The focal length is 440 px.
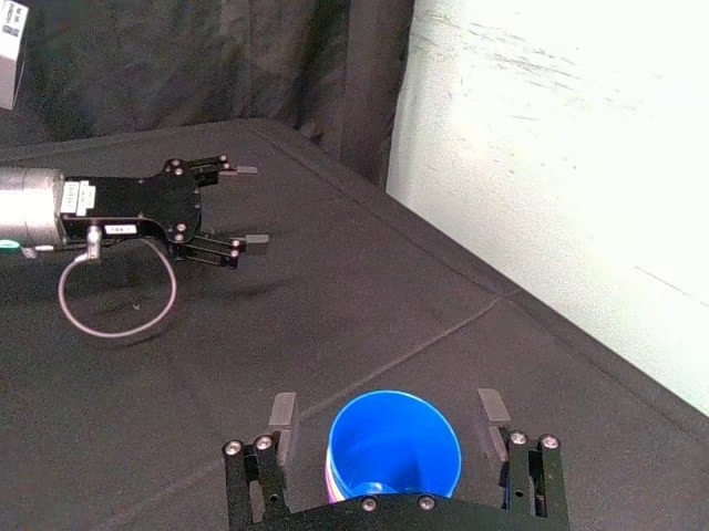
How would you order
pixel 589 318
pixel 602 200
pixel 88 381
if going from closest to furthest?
pixel 88 381, pixel 602 200, pixel 589 318

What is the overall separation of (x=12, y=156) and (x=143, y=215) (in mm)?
432

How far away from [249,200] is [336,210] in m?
0.114

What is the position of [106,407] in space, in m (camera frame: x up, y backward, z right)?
(-0.100, -0.319, -0.186)

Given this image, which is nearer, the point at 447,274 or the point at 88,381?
the point at 88,381

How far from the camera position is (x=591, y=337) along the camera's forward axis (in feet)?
1.416

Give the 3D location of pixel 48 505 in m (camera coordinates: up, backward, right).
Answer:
(-0.142, -0.264, -0.190)

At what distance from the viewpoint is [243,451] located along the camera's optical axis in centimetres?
15.2

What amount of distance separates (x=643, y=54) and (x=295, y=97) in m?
0.556

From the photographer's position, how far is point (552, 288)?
76.1cm

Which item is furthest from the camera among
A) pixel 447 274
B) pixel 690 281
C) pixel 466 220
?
pixel 466 220

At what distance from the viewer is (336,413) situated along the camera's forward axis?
0.338 meters

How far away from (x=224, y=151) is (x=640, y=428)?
2.087ft

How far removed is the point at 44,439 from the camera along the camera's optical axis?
29.6 centimetres

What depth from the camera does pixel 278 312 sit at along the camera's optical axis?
0.417 meters

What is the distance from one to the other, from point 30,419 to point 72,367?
4.7 cm

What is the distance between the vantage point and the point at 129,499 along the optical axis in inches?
10.70

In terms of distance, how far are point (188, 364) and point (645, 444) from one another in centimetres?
37.2

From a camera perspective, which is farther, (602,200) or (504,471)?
(602,200)

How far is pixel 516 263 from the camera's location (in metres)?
0.811

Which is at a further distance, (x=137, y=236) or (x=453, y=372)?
(x=453, y=372)

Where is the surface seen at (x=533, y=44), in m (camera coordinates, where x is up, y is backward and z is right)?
(0.348, -0.660, 0.266)

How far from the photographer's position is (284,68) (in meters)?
0.776
